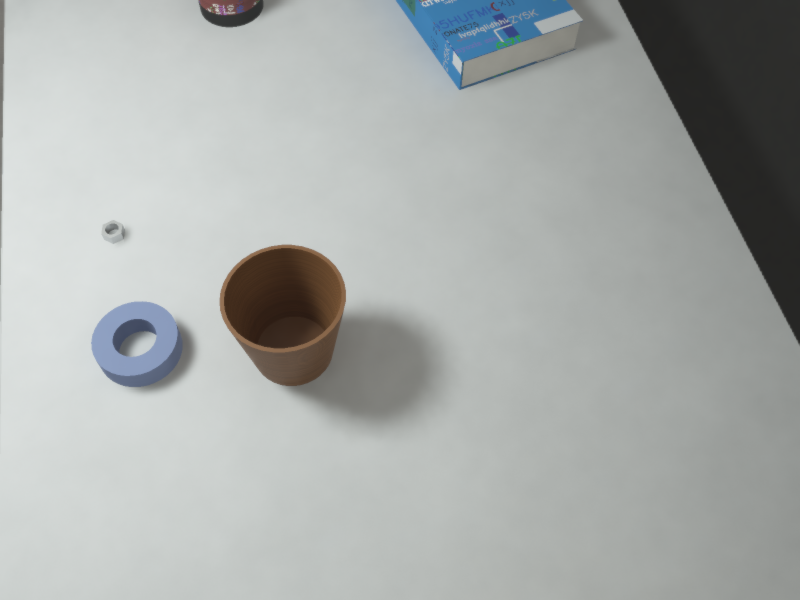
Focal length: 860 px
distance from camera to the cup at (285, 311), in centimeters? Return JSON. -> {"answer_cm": 66.0}
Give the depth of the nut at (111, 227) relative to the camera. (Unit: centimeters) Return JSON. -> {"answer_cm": 70.7}
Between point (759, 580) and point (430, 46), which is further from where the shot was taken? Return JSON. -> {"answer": "point (430, 46)"}
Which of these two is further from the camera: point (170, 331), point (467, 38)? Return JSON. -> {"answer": "point (467, 38)"}
